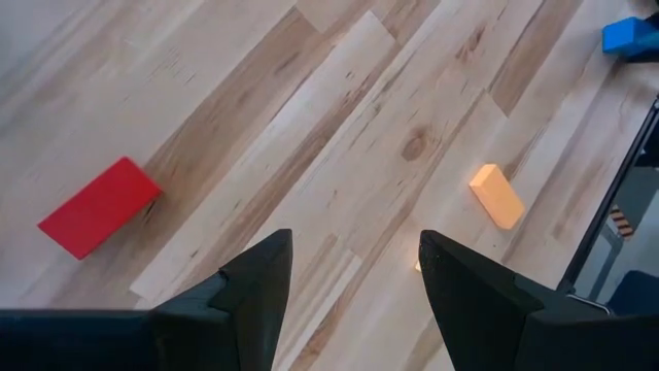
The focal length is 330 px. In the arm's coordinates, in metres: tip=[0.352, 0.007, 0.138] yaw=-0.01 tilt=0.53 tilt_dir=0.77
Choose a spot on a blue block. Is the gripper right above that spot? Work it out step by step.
Blue block: at (630, 37)
Spot straight below the gripper: (269, 216)
Offset right in the image ≈ 0.392 m
Offset up in the image ≈ 0.186 m
Image right, in the arm's axes = (cos(yaw), sin(yaw)) = (cos(-0.01), sin(-0.01)) = (1.000, -0.010)
Image up, in the arm's axes = (-sin(yaw), cos(yaw)) = (0.010, 1.000)
Move = offset right × image right + offset up × image up = 0.392 × (1.000, -0.010) + 0.186 × (0.010, 1.000) = (0.394, 0.182) m
Goal = tip + move = (0.352, 0.007) + (0.394, 0.182) = (0.746, 0.189) m
Length of the move = √(0.394² + 0.182²) = 0.434 m
Lined up (within 0.02 m)? 0.434 ≥ 0.02, so no
